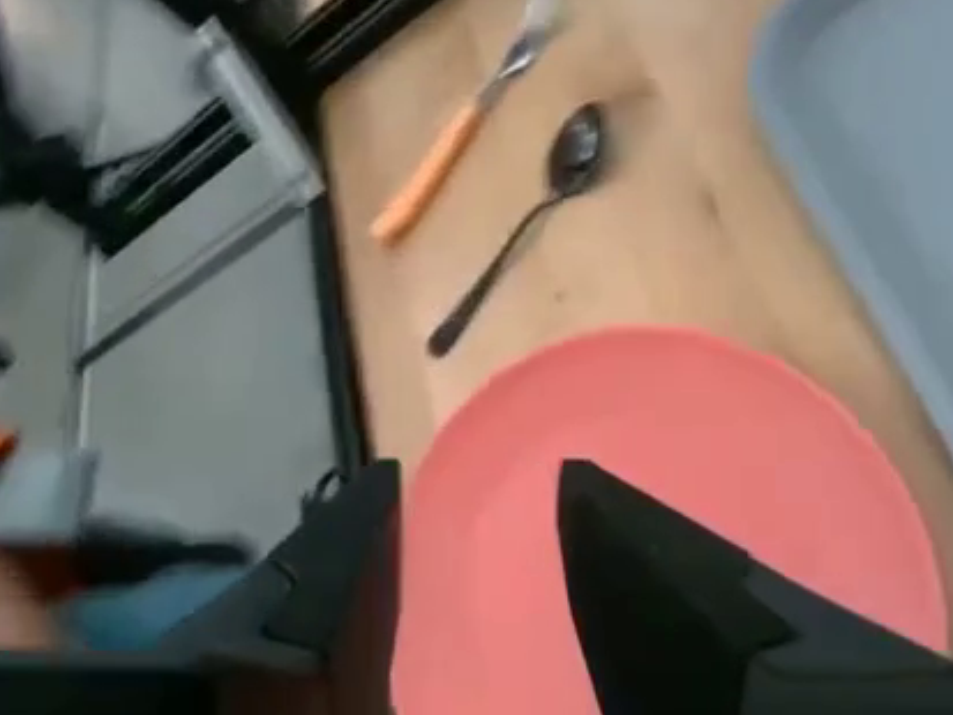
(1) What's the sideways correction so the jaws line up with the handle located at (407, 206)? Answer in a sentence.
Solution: The side offset from the fingertips to the handle located at (407, 206) works out to 15 mm to the left.
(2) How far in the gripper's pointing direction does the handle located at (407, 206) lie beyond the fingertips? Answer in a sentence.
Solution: Along the gripper's pointing direction, the handle located at (407, 206) lies ahead of the fingertips by 421 mm.
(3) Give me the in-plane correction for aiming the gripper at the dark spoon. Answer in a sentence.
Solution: Getting the TCP in line with the dark spoon takes 85 mm to the right and 18 mm up.
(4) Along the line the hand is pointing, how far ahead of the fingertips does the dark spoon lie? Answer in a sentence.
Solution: Ignoring sideways offset, the dark spoon is ahead of the fingertips along the gripper's axis by 355 mm.
